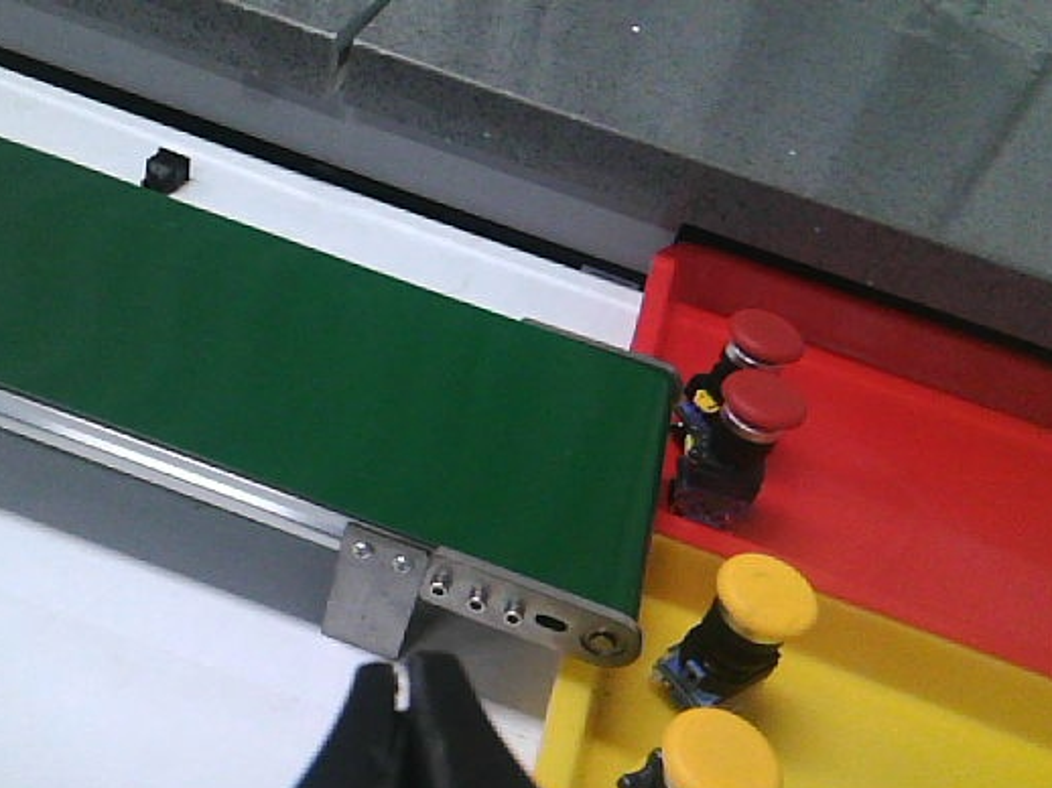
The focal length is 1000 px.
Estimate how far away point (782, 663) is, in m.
0.438
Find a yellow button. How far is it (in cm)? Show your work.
Location: (719, 762)
Edges: (665, 766), (778, 766)
Apparent span = 778 - 665 = 113 px
Real span ≈ 3.6 cm
Distance from the camera = focal length · real span / apparent span = 1000 · 3.6 / 113 = 31.9 cm
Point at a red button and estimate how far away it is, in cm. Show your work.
Location: (764, 336)
Edges: (732, 337), (801, 337)
Apparent span = 801 - 732 = 69 px
Real span ≈ 3.5 cm
Distance from the camera = focal length · real span / apparent span = 1000 · 3.5 / 69 = 50.7 cm
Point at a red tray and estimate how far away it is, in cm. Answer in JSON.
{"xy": [912, 496], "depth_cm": 53.6}
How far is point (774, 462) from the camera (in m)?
0.533
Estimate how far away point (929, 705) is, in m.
0.436
